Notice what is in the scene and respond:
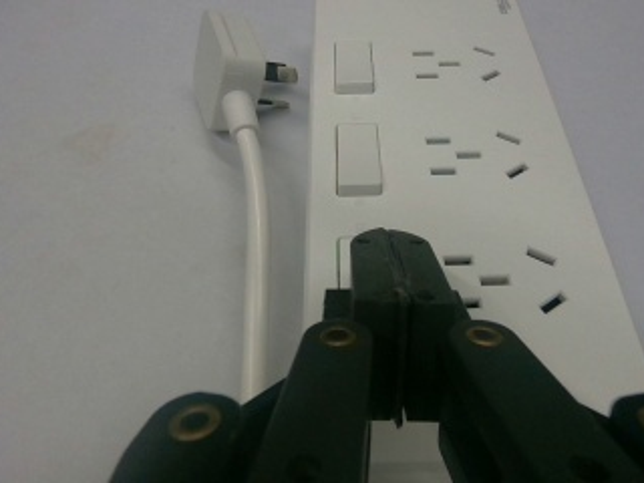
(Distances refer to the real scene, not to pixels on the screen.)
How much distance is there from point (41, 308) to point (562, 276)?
6.38 inches

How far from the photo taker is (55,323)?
0.479 ft

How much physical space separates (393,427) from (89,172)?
15.6cm

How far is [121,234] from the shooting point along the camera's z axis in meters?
0.162

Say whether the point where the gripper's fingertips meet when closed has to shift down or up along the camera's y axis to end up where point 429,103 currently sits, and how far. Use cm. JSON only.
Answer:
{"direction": "up", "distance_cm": 5.5}

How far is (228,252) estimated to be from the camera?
0.509 feet

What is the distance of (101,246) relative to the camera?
16.0cm

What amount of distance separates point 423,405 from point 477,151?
0.301 feet

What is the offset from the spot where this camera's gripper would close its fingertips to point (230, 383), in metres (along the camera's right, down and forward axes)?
(-0.043, 0.036, 0.021)

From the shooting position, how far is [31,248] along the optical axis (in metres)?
0.161

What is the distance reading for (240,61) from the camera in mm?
155

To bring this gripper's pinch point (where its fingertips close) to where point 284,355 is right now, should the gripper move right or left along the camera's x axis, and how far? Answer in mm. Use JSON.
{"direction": "left", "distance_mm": 27}

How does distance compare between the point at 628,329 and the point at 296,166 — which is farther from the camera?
the point at 296,166

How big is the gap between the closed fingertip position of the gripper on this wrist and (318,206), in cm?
3.1

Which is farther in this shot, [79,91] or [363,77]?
[79,91]

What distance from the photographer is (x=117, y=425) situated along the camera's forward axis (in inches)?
5.06

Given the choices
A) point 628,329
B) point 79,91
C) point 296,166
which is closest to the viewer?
point 628,329

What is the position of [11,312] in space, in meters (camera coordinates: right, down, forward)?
(-0.102, 0.023, 0.149)

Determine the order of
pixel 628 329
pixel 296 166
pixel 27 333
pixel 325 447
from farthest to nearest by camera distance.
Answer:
pixel 296 166 → pixel 27 333 → pixel 628 329 → pixel 325 447

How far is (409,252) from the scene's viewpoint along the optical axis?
0.294ft

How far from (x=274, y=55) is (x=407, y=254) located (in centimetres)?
15.4

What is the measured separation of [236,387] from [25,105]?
0.534 ft

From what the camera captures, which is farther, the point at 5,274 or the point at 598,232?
the point at 5,274

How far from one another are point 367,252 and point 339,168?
0.174 feet

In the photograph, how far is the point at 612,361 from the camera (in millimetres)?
103

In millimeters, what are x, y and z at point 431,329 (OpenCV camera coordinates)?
(19, 15, 74)

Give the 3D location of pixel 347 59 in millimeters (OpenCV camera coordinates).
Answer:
(10, -68, 163)
